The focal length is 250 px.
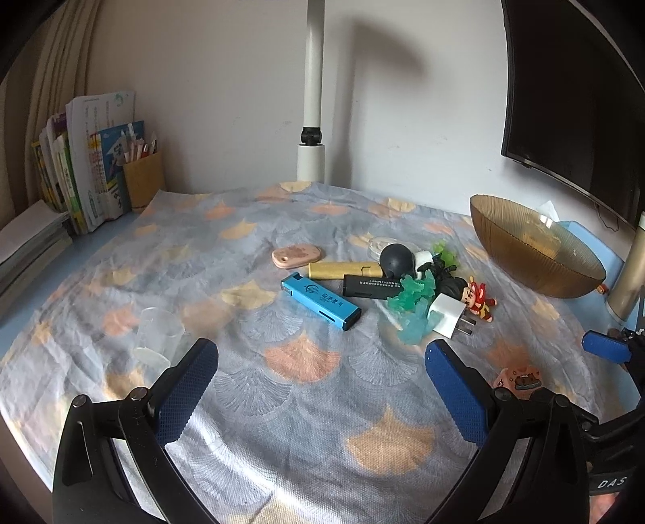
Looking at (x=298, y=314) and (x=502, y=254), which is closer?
(x=298, y=314)

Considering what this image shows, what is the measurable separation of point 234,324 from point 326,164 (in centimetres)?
37.4

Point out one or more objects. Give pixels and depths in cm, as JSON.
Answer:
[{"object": "wrinkled tablecloth", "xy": [282, 422], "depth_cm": 13.6}]

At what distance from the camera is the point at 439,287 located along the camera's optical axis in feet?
0.717

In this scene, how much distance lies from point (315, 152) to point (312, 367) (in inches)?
12.90

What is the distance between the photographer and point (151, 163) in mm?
406

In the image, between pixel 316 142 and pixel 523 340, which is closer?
pixel 523 340

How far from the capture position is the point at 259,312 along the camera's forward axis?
0.219 metres

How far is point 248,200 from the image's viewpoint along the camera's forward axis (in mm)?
405

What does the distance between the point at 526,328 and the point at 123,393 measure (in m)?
0.385

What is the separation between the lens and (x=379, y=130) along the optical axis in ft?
1.349

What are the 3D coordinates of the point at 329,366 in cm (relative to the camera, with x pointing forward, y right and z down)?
(17.6, 0.7, 7.2)

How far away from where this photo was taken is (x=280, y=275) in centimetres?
26.7

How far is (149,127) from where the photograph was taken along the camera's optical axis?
0.420m

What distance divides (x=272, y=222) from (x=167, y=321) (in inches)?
7.88

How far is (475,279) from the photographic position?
0.271 meters

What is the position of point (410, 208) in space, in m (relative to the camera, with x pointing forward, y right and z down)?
(0.424, 0.166, -0.112)

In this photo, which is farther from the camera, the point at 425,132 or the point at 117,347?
the point at 425,132
